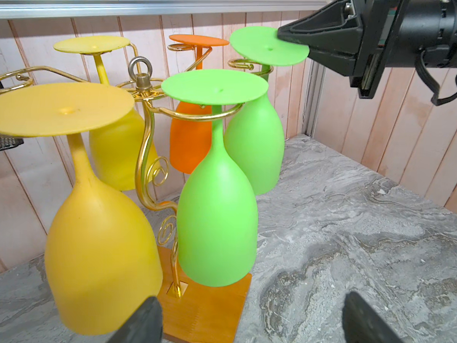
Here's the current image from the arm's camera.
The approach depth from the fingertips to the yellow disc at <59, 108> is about 8.3 cm.
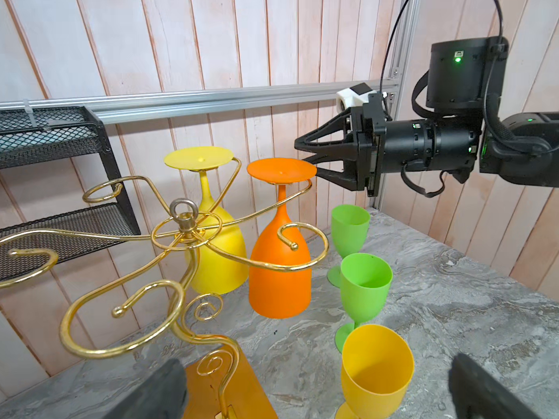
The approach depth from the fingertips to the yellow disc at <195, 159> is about 22.0 cm.
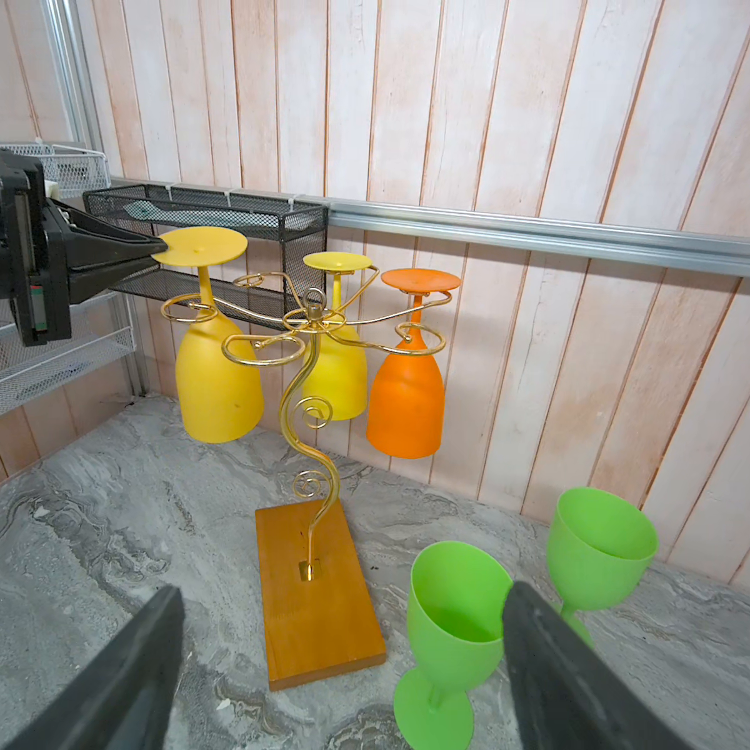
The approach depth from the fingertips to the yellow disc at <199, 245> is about 27.3 cm.
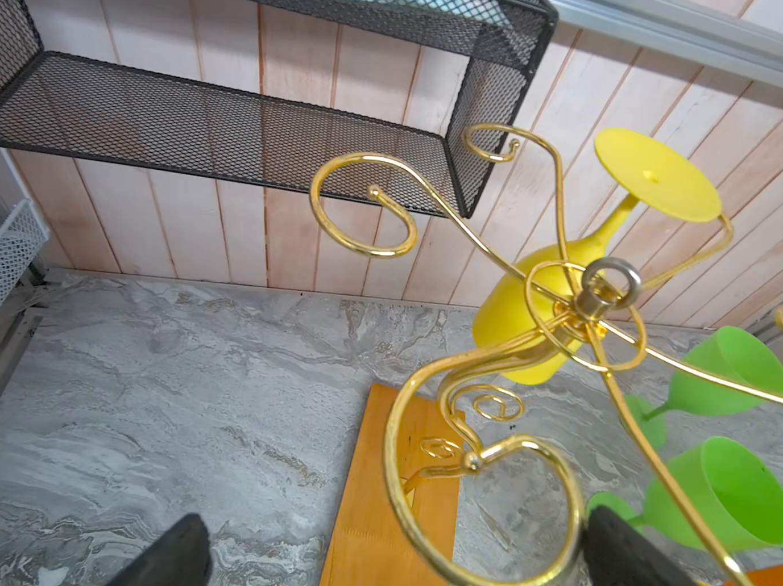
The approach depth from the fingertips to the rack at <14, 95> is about 22.3 cm.
